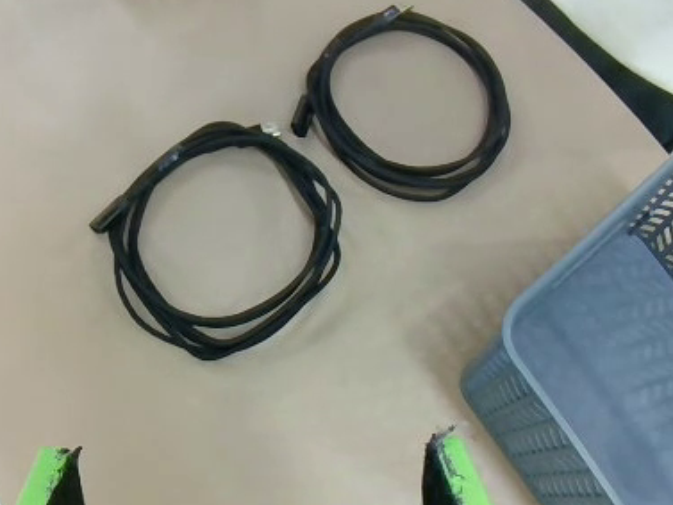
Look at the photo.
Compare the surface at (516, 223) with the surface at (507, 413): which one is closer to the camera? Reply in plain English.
Checking the surface at (516, 223) against the surface at (507, 413), the one with less depth is the surface at (507, 413).

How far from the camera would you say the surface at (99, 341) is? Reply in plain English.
Measured from the camera, the surface at (99, 341) is 42.2 centimetres away.

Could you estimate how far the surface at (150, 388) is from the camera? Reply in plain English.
Looking through the camera, the surface at (150, 388) is about 41.4 centimetres away.

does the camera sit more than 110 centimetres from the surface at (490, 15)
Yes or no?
no

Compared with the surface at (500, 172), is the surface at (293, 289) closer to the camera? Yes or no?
yes

